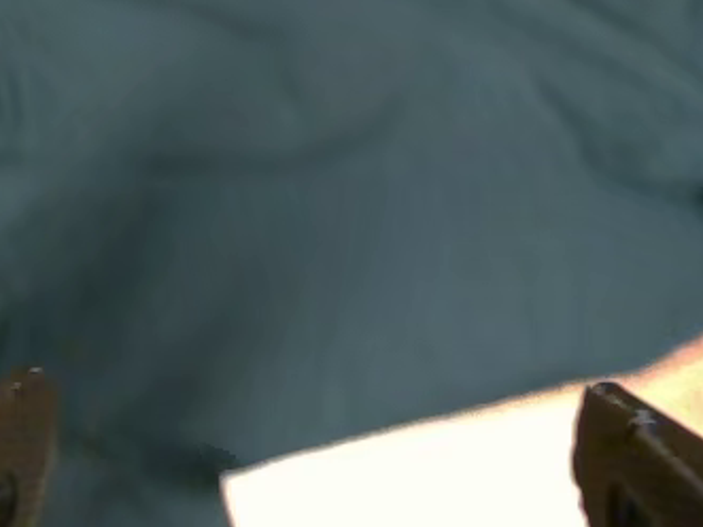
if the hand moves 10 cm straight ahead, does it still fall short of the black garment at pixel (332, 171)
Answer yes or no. Yes
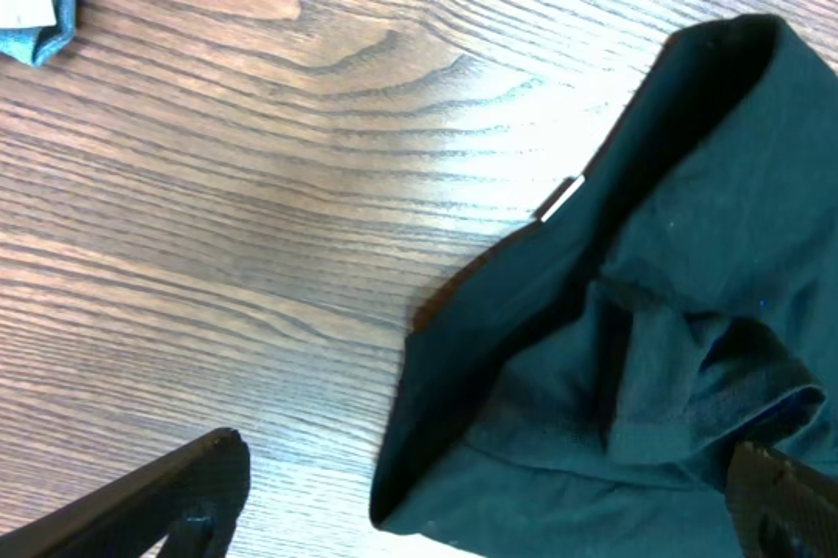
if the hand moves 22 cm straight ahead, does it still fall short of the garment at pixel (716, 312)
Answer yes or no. No
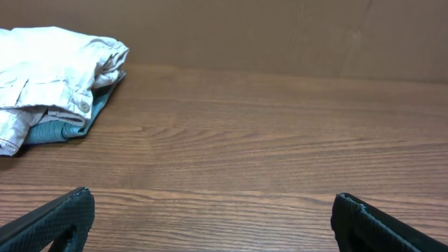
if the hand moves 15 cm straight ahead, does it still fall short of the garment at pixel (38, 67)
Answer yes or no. Yes
